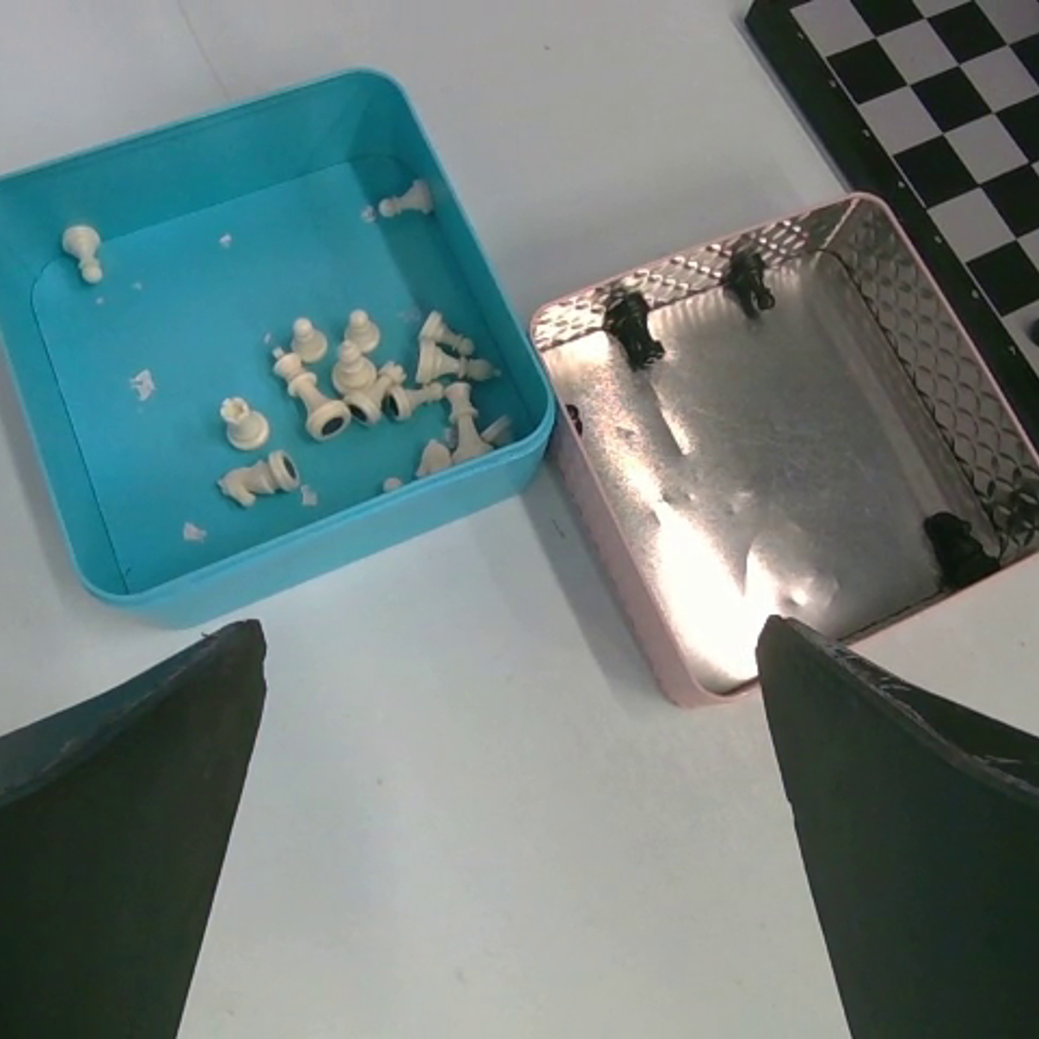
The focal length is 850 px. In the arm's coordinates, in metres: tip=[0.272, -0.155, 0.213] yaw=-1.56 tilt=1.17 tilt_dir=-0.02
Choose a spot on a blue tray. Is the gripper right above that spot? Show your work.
Blue tray: at (234, 228)
Going straight down, the gripper lands at: (487, 709)
Error right in the image ≈ -0.118 m
Error up in the image ≈ 0.216 m
Image right, in the arm's axes = (cos(yaw), sin(yaw)) = (cos(-1.56), sin(-1.56)) = (0.011, -1.000)
Image up, in the arm's axes = (-sin(yaw), cos(yaw)) = (1.000, 0.011)
Move = error right · image right + error up · image up = -0.118 · (0.011, -1.000) + 0.216 · (1.000, 0.011) = (0.215, 0.120) m
Goal = tip + move = (0.272, -0.155) + (0.215, 0.120) = (0.487, -0.035) m
Length of the move = √(0.215² + 0.120²) = 0.246 m
Lined up (within 0.02 m)? 0.246 ≥ 0.02, so no
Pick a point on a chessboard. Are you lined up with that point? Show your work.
Chessboard: at (1027, 130)
Going straight down, the gripper lands at: (487, 709)
Error right in the image ≈ 0.267 m
Error up in the image ≈ 0.278 m
Image right, in the arm's axes = (cos(yaw), sin(yaw)) = (cos(-1.56), sin(-1.56)) = (0.011, -1.000)
Image up, in the arm's axes = (-sin(yaw), cos(yaw)) = (1.000, 0.011)
Move = error right · image right + error up · image up = 0.267 · (0.011, -1.000) + 0.278 · (1.000, 0.011) = (0.281, -0.264) m
Goal = tip + move = (0.272, -0.155) + (0.281, -0.264) = (0.553, -0.419) m
Length of the move = √(0.281² + (-0.264)²) = 0.386 m
Lined up (within 0.02 m)? 0.386 ≥ 0.02, so no
